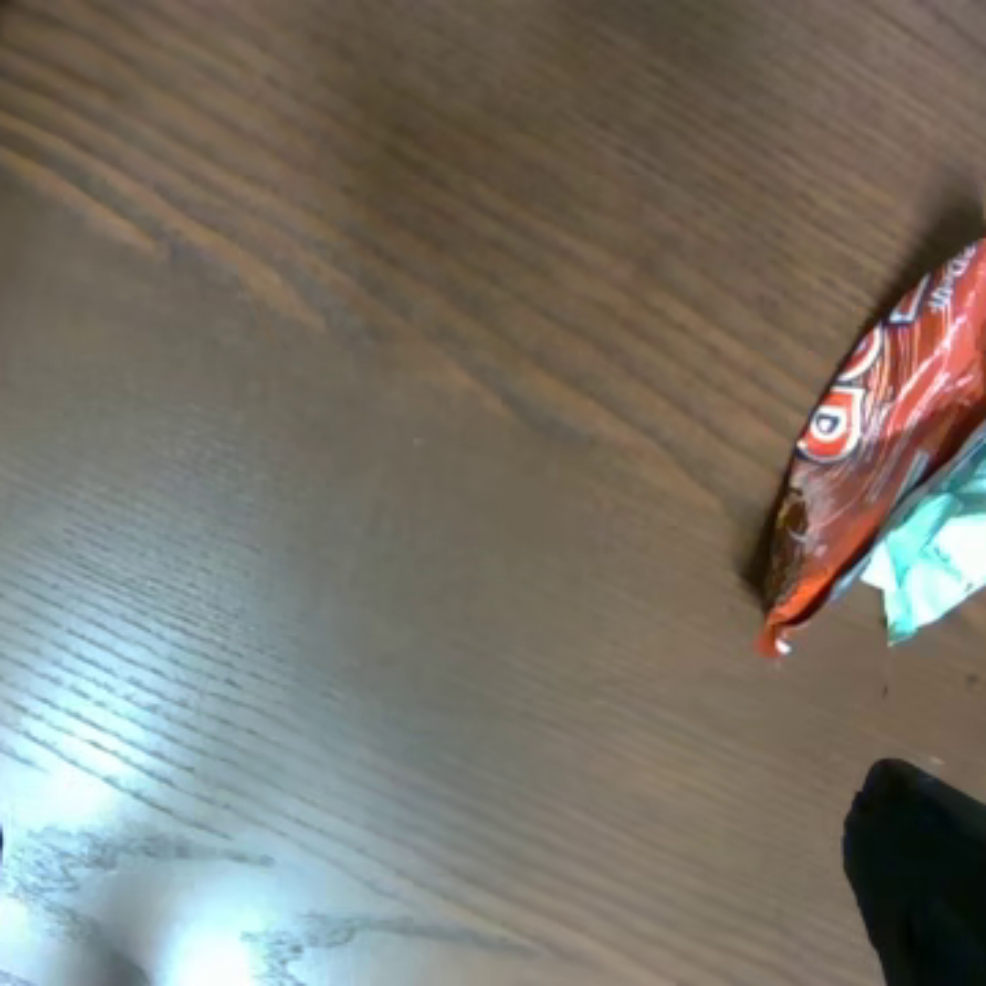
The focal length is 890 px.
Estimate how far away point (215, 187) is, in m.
0.303
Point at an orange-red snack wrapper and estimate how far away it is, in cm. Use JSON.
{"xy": [921, 387], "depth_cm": 31.0}
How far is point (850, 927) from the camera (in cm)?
35.6
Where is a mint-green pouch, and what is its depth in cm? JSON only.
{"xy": [970, 521], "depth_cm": 30.1}
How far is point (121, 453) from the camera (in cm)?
30.7
